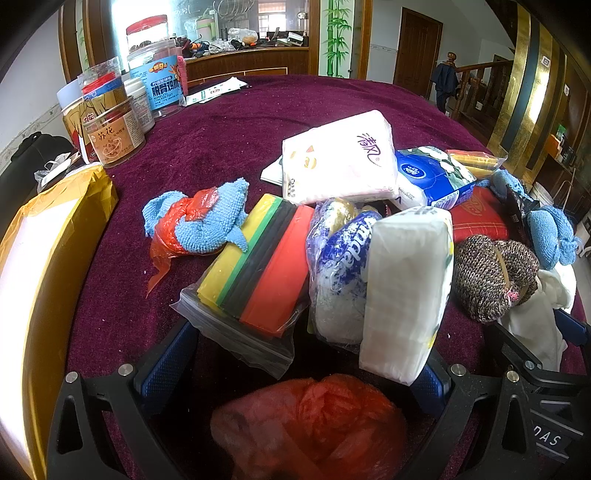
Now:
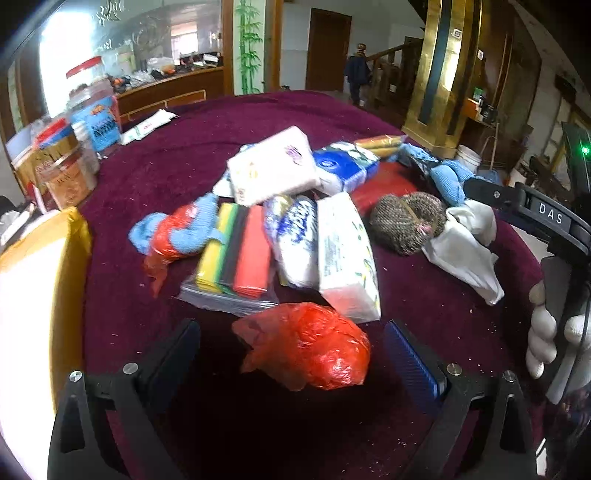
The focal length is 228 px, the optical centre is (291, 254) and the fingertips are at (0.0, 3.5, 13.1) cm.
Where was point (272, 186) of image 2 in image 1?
[331, 185]
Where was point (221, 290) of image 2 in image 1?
[224, 315]
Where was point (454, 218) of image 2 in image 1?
[541, 284]
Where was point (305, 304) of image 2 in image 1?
[323, 384]
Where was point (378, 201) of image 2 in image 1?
[465, 240]
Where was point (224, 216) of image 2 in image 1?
[259, 212]
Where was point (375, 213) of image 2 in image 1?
[460, 257]
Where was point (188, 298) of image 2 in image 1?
[183, 310]
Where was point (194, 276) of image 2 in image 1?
[197, 285]
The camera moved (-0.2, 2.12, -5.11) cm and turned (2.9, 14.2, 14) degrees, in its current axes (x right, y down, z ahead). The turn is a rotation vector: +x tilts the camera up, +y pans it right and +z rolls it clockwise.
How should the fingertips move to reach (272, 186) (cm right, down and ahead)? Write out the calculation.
Same point in image 1: (331, 185)
Lens distortion: too large to triangulate
Depth ≈ 18.2 cm
Right of the camera ≈ -1.6 cm
Down from the camera ≈ -5.6 cm
Offset = (right, down, depth) - fingertips = (-1.6, -5.6, 18.2) - (0.0, 3.5, 13.1) = (-1.6, -9.1, 5.1) cm
Would closing now pinch that exact spot? no
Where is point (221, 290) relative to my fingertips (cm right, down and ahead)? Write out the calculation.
Same point in image 1: (224, 315)
Lens distortion: small
Without the rotation = (224, 315) rotated by (-2.9, -14.2, -14) degrees = (176, 358)
Disparity in y = 358 - 290 = 68 px
Pixels from centre = 358 - 254 = 104 px
Depth = (focal length * move down - pixels from centre * move ahead) / disparity = (228 * 2.12 - 104 * (-5.11)) / 68 = (483.36 - (-531.44)) / 68 = 1014.8 / 68 = 14.9 cm
Right of the camera ≈ -4.8 cm
Down from the camera ≈ 2.5 cm
Offset = (right, down, depth) - fingertips = (-4.8, 2.5, 14.9) - (0.0, 3.5, 13.1) = (-4.8, -1.0, 1.8) cm
Would closing now pinch that exact spot? no
